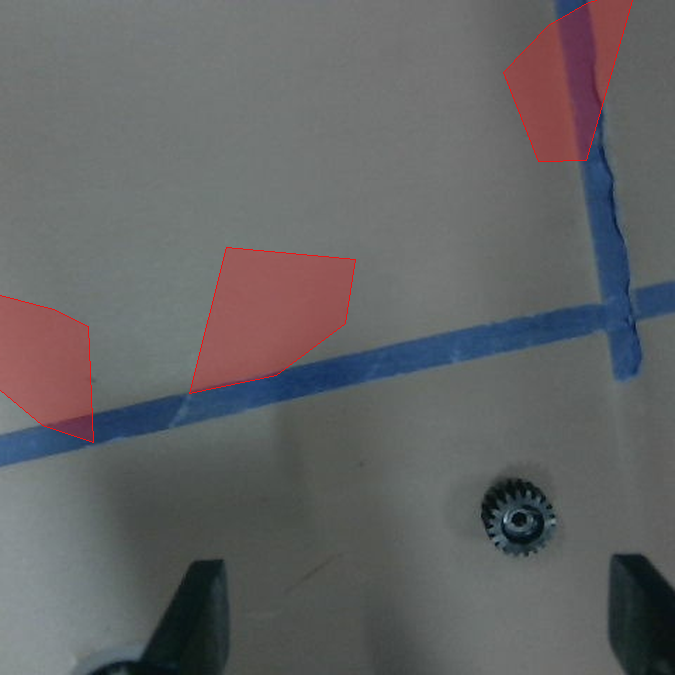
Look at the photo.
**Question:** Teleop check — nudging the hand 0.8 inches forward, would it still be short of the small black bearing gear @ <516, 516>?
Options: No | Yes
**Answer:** Yes

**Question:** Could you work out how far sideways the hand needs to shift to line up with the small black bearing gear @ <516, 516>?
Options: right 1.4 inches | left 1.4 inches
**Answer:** right 1.4 inches

